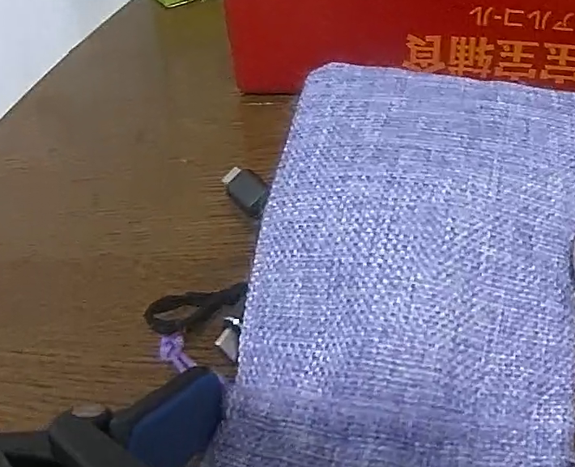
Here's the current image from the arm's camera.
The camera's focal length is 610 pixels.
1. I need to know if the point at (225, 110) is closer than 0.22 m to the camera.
no
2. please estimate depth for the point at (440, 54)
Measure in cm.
~26.6 cm
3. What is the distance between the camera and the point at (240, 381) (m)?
~0.144 m
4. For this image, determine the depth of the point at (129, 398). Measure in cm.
~16.7 cm
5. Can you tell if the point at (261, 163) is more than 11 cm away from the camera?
yes
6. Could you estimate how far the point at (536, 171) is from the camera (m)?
~0.150 m
